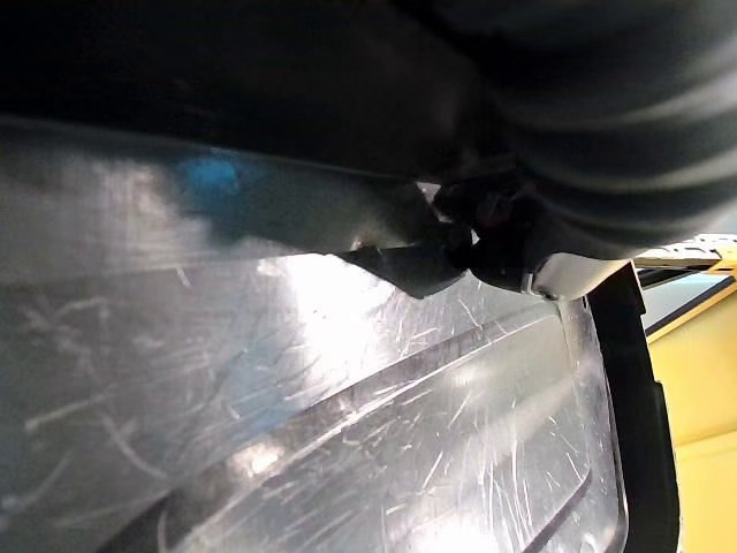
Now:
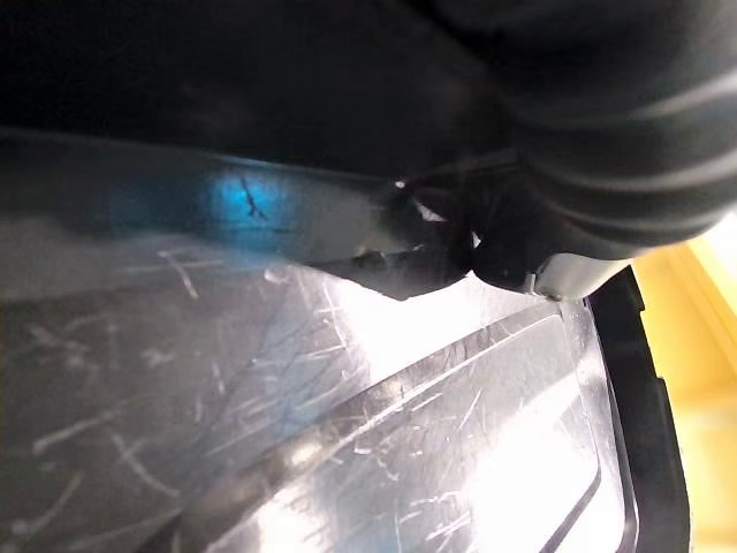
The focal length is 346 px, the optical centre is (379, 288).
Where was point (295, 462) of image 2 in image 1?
moved
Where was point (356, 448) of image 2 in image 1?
moved
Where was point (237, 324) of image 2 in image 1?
moved
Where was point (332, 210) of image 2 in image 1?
moved
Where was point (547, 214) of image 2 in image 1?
on the gripper
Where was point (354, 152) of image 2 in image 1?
on the gripper
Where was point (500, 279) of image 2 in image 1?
on the gripper
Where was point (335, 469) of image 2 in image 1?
moved
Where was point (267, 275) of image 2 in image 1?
moved
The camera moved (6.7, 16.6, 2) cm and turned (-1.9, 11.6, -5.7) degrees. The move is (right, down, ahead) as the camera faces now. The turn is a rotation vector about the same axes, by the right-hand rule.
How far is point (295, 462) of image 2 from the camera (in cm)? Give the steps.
In image 1: it moved, so can't triangulate
Depth by eye ≈ 5.8 cm
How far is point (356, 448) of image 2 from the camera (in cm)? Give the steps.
In image 1: it moved, so can't triangulate
Depth by eye ≈ 6.6 cm
